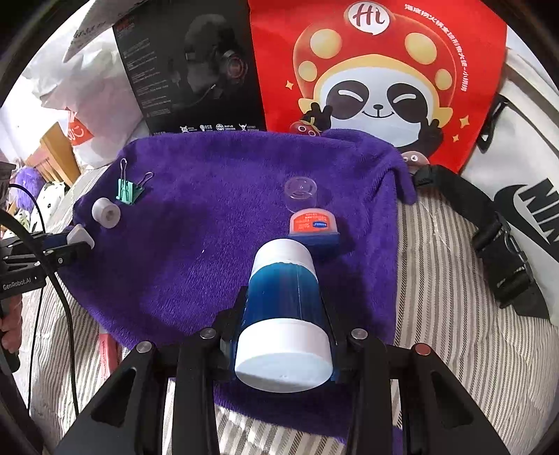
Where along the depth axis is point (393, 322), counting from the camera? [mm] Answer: About 95mm.
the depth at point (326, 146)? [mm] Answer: About 175mm.
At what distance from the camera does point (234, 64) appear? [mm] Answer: About 167mm.
